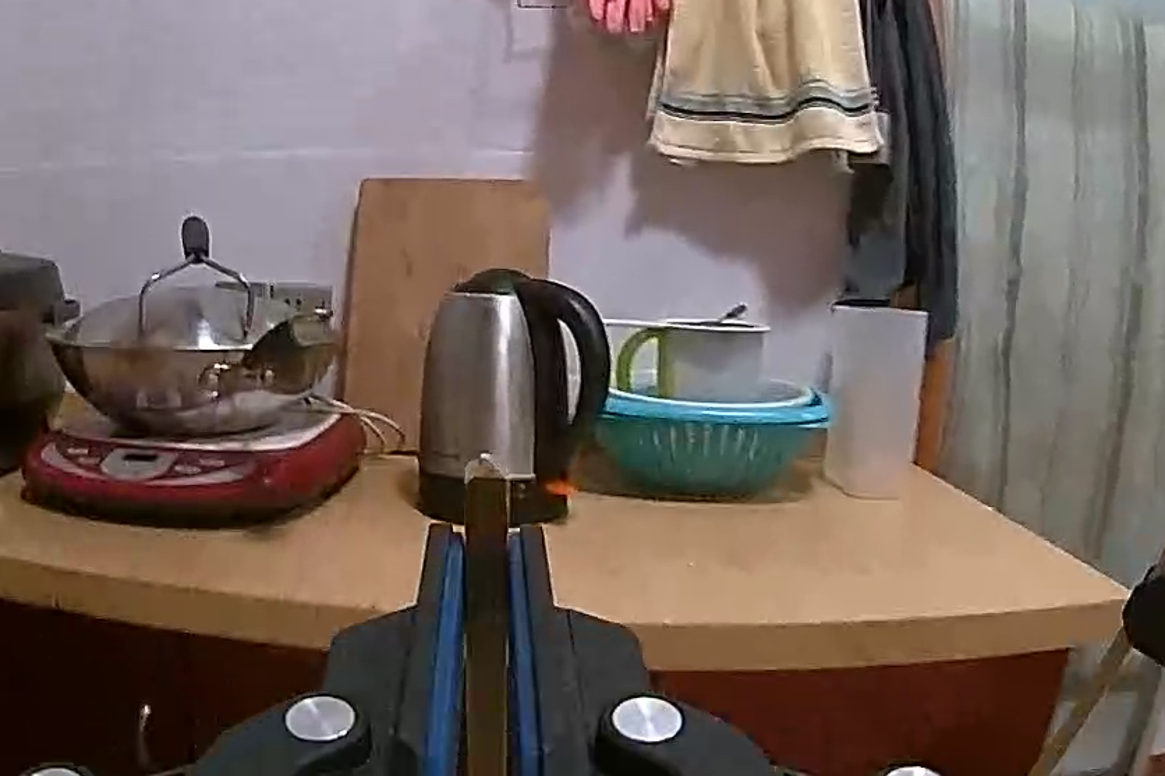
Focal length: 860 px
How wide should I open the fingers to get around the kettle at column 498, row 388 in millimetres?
172mm

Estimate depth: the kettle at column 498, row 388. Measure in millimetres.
788mm

